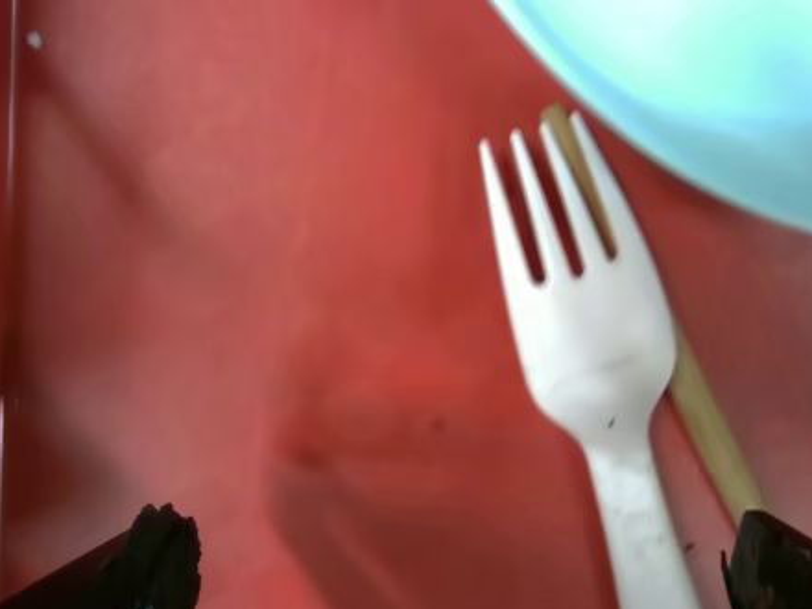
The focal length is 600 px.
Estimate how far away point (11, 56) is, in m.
0.093
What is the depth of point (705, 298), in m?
0.113
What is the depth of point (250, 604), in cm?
12.6
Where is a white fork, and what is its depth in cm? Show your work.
Location: (589, 320)
Endpoints: (548, 415), (669, 381)
Apparent size = √((669 − 548)² + (415 − 381)²) = 126 px
Actual size ≈ 2.4 cm
Depth = focal length × actual size / apparent size = 600 × 2.4 / 126 = 11.4 cm
